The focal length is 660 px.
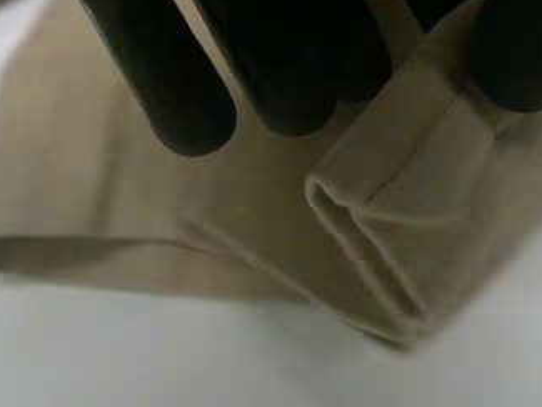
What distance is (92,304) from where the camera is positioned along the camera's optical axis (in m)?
0.22

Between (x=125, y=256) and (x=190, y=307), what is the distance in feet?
0.10

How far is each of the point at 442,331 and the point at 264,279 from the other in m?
0.06

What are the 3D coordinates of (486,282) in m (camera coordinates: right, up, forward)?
(0.060, -0.022, 0.179)

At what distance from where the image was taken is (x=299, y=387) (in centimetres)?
18.7

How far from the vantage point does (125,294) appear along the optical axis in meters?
0.21

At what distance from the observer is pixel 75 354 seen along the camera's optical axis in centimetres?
21.3

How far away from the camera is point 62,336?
0.22 meters

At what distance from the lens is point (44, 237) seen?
0.749 feet

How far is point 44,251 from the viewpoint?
0.751 feet

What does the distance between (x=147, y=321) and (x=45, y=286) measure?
0.04m

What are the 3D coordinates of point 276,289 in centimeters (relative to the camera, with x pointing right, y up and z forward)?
(0.2, -2.5, 19.9)

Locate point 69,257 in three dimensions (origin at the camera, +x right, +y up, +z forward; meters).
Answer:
(-0.064, -0.017, 0.226)

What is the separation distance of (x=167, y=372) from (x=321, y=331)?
0.153ft

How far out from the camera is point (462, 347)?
0.576 ft

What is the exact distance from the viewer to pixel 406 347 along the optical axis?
0.18 meters
